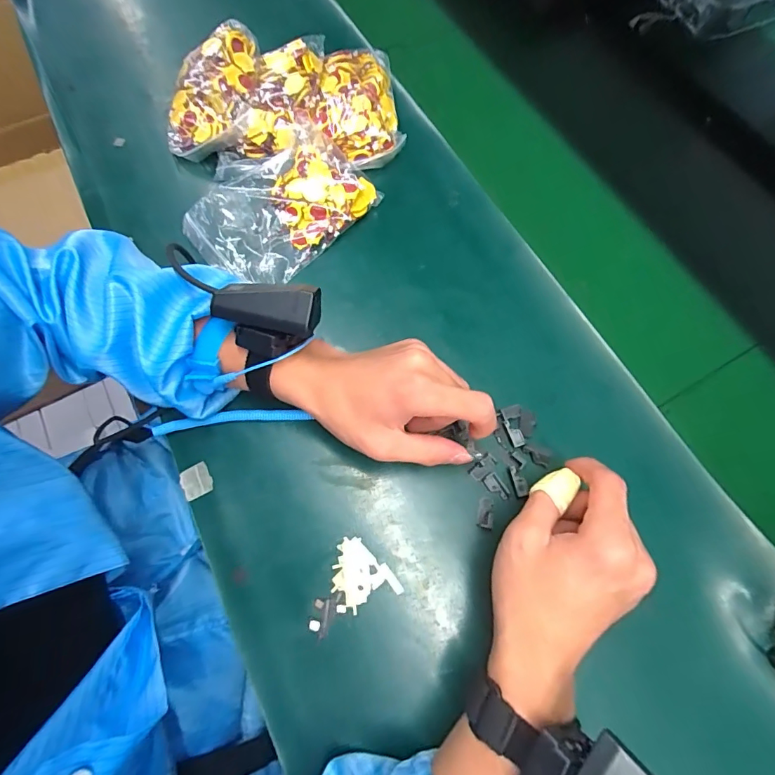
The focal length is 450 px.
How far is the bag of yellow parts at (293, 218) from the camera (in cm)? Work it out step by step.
Endpoints: (203, 260), (333, 147)
Actual size ≈ 16.3 cm
Apparent size = √((333 - 203)² + (260 - 147)²) = 172 px
Depth = focal length · actual size / apparent size = 450 · 16.3 / 172 = 42.6 cm
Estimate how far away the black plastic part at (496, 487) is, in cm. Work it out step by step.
Endpoints: (488, 473), (506, 499)
Actual size ≈ 2.4 cm
Apparent size = √((506 - 488)² + (499 - 473)²) = 32 px
Depth = focal length · actual size / apparent size = 450 · 2.4 / 32 = 33.8 cm
